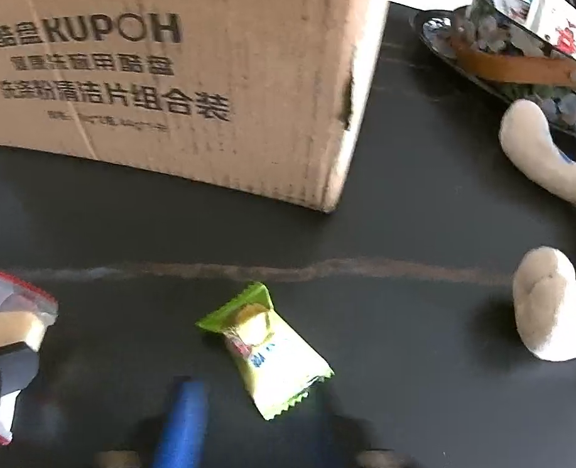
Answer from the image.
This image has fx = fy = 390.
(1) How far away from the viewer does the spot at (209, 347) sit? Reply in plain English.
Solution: Roughly 5.7in.
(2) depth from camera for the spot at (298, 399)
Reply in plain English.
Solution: Around 5.3in.
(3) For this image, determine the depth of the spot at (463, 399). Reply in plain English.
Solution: Maybe 5.5in.
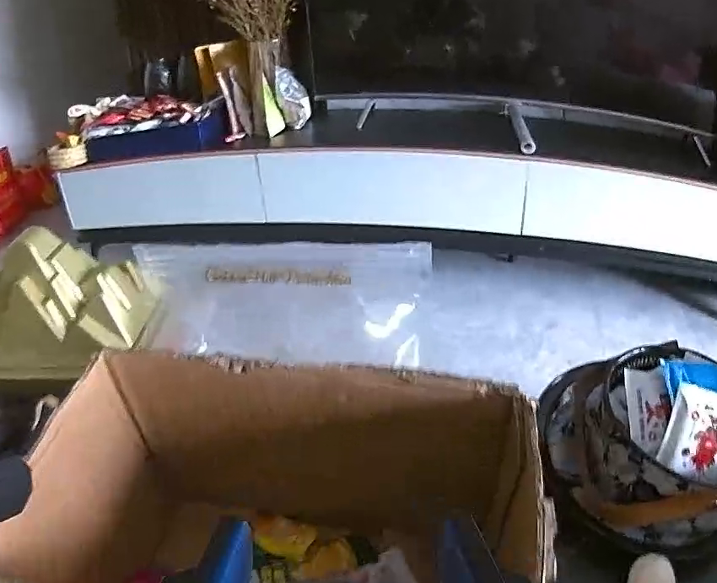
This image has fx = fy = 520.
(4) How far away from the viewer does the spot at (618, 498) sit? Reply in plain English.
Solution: Roughly 12.1in.
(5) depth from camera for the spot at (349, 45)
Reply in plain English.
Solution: Around 52.7in.
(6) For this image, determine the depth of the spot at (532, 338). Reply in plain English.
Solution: Maybe 46.6in.
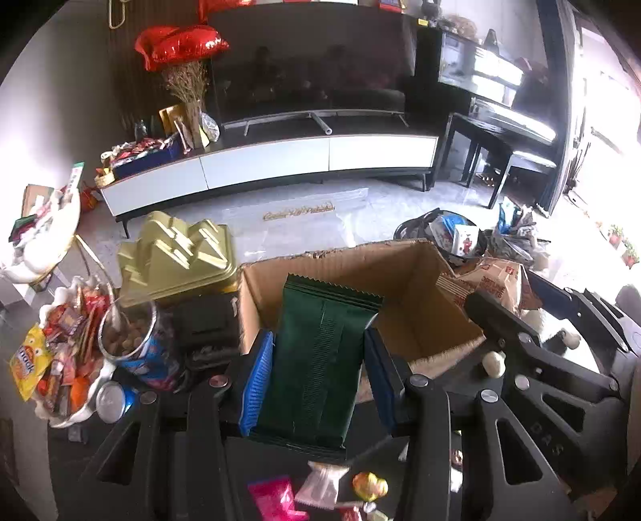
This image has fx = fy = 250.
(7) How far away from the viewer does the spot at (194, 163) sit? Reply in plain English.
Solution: Roughly 40.4in.
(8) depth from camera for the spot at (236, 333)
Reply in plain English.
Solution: Around 11.5in.
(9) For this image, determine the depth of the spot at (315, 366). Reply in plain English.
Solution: Maybe 4.3in.
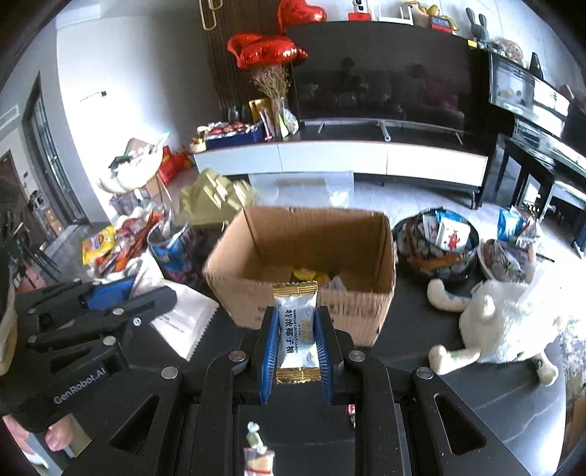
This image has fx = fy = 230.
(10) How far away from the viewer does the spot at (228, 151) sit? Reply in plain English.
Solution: Roughly 52.7in.
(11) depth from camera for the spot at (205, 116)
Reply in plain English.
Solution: Around 101.0in.
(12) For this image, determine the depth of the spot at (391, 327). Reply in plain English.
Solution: Maybe 13.5in.
